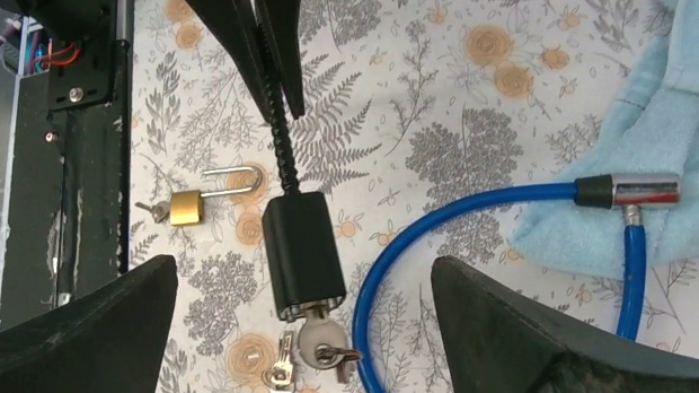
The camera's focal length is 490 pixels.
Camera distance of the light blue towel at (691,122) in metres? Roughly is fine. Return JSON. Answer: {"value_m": 0.33}
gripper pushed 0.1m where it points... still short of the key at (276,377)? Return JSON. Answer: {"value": false}
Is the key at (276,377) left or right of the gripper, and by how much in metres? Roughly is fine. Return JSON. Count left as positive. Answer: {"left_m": 0.02}
